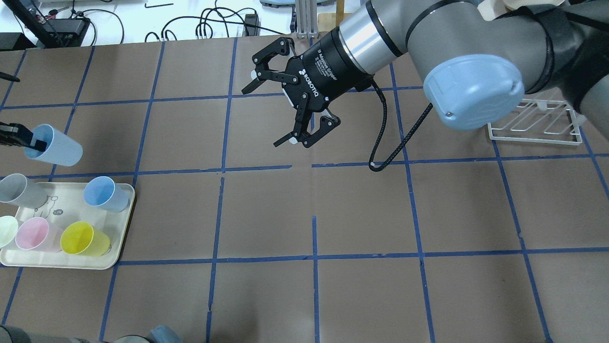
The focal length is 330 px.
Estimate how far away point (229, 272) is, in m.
0.779
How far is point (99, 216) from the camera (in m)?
0.860
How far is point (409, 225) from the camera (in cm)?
80.6
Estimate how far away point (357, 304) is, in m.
0.740
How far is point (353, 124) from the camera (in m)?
0.933
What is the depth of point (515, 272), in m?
0.747
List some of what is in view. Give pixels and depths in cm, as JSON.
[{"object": "black power adapter", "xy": [251, 26], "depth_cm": 118.5}, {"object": "grey plastic cup", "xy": [15, 188], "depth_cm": 85.1}, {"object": "aluminium frame post", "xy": [306, 10], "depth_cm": 97.3}, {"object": "pale green plastic cup", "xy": [9, 227], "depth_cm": 80.1}]
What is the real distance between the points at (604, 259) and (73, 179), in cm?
132.4
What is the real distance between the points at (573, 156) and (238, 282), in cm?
90.4
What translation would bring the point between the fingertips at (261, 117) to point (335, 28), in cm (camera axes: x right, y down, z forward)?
10.3, -9.2, -10.4
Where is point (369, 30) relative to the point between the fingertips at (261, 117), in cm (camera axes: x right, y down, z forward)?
13.9, -7.5, -13.6
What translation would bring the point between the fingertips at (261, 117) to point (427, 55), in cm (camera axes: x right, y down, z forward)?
18.5, -2.9, -19.1
